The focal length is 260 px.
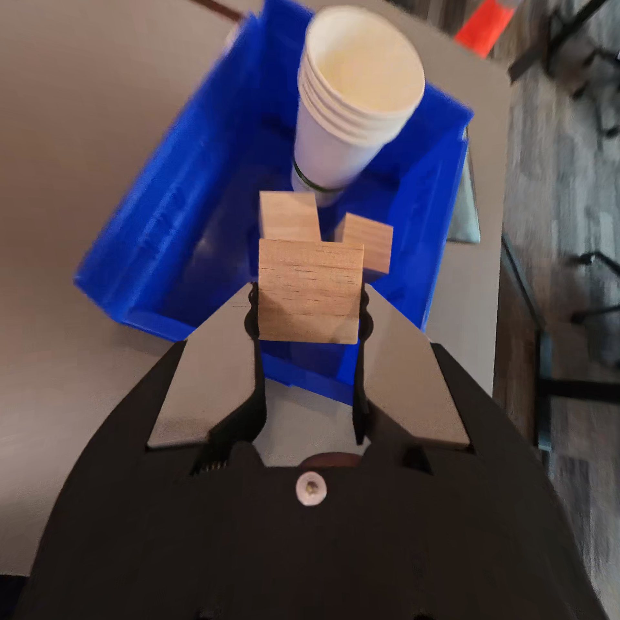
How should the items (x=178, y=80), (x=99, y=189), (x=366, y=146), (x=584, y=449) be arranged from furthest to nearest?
(x=584, y=449)
(x=178, y=80)
(x=99, y=189)
(x=366, y=146)

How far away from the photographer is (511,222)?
4.710 ft

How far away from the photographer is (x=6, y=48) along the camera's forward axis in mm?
253

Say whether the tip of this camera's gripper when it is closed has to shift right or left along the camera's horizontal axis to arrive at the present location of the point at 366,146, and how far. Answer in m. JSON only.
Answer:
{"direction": "right", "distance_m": 0.044}

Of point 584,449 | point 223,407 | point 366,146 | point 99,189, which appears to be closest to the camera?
point 223,407

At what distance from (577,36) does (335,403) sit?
342.4 centimetres

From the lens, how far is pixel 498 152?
0.40 metres

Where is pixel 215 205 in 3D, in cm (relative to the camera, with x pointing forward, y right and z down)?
(26.7, -9.7, -10.7)

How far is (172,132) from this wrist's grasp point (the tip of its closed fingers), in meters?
0.14

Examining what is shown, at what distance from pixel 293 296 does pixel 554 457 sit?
68.70 inches

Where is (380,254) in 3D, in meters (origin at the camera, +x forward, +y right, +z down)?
(0.250, 0.068, -0.054)

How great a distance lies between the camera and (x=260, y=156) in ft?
0.97

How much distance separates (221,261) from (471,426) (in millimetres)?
250

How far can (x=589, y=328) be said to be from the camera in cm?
143.5

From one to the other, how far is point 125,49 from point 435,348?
430 millimetres

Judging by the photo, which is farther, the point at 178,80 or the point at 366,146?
the point at 178,80

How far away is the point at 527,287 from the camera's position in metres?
1.33

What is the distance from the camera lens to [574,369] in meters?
1.35

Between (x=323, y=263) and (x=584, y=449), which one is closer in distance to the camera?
(x=323, y=263)

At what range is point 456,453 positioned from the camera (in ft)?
0.20

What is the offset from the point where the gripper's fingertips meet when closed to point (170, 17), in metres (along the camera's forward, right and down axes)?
(0.151, -0.163, -0.327)

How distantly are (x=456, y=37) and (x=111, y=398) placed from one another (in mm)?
1996

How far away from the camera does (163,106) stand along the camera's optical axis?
0.28 m

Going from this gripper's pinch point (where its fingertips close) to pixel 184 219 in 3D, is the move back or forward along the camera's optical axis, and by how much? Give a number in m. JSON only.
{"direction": "forward", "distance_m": 0.067}

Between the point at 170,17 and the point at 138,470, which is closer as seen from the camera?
the point at 138,470

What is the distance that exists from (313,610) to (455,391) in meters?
0.06

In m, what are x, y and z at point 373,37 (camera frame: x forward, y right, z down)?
(0.188, 0.046, -0.197)
